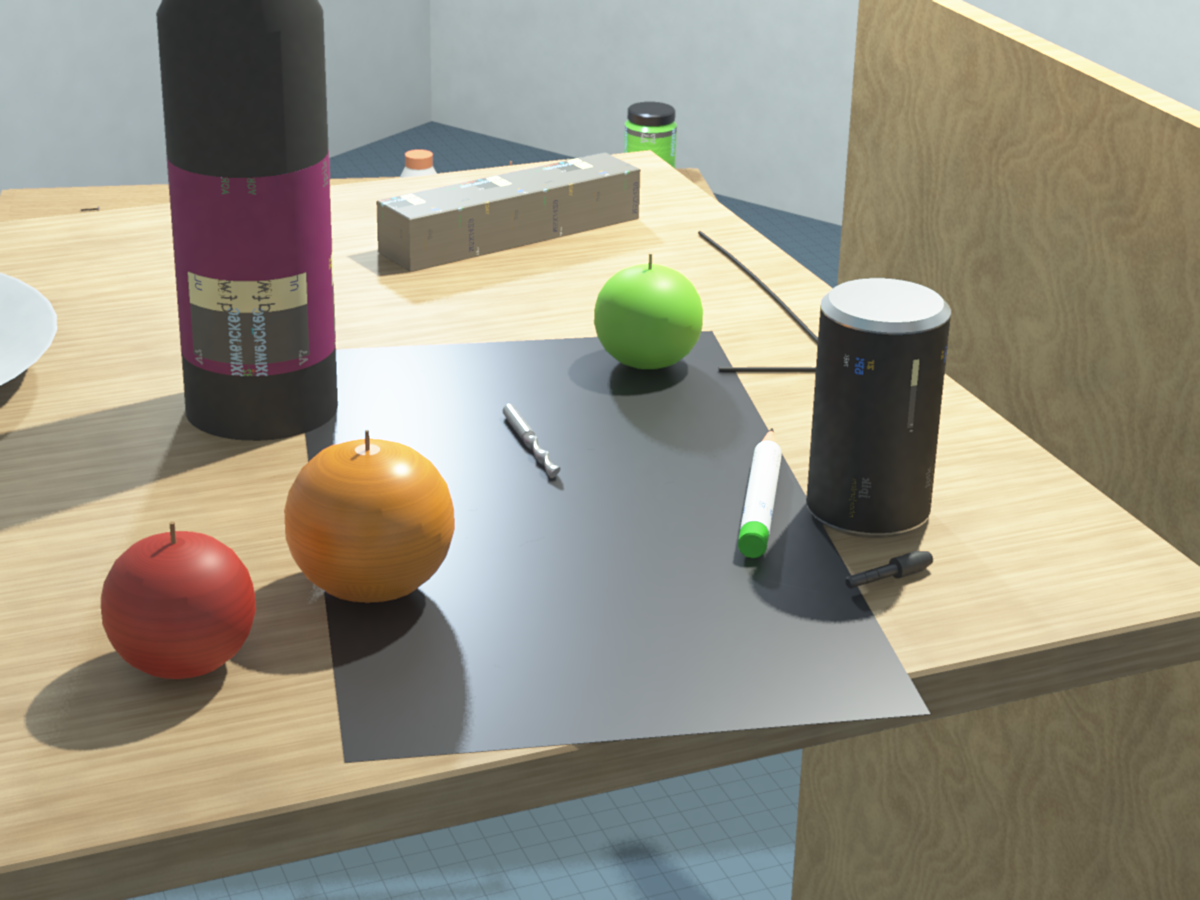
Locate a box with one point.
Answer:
(507, 211)

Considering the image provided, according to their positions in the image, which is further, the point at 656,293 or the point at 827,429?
the point at 656,293

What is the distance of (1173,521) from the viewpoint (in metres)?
1.407

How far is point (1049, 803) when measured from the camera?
1.609 meters

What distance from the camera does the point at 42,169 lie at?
3801mm

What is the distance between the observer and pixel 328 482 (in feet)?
3.267

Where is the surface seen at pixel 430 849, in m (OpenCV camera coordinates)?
(-0.186, 0.438, 2.318)

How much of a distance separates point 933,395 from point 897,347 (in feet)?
0.131

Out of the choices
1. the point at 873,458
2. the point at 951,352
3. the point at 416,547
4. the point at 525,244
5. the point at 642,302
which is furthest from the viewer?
the point at 951,352

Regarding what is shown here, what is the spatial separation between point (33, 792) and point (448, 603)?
23.0cm

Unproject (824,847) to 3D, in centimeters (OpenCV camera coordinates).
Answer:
(21.2, 37.6, 200.2)

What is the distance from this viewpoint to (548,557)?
107.6cm

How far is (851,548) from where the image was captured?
1092 mm

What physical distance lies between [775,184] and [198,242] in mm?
3111

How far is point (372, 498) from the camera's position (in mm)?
989

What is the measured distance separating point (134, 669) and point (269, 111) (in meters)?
0.312

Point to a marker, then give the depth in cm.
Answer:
(760, 498), 110.6 cm

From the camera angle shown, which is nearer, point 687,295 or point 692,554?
point 692,554

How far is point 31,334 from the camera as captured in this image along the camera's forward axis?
127.1cm
